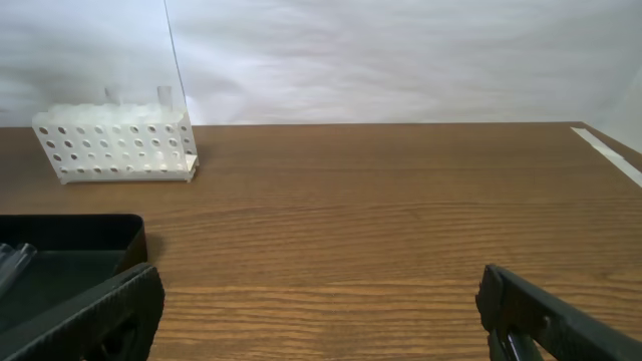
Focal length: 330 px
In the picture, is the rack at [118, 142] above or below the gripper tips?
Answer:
above
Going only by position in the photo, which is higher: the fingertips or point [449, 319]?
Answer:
the fingertips
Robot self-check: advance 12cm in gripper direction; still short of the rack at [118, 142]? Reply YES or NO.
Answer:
YES
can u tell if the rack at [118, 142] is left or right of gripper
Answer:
left
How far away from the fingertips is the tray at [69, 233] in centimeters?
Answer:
34.0cm
